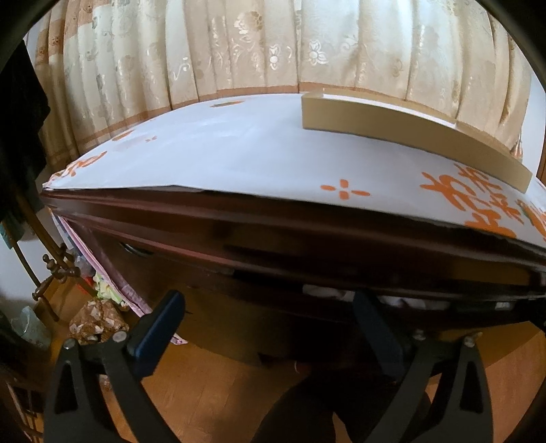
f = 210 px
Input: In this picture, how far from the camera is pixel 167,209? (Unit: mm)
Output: Approx. 96 mm.
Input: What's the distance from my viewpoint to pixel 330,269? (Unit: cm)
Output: Approx. 10.2 cm.
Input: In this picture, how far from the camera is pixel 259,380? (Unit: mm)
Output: Approx. 601 mm.
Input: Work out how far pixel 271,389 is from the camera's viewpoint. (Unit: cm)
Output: Approx. 57.3 cm.
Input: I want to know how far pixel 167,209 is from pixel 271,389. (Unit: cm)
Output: Approx. 73.1 cm.
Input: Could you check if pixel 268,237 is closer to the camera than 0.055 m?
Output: No.
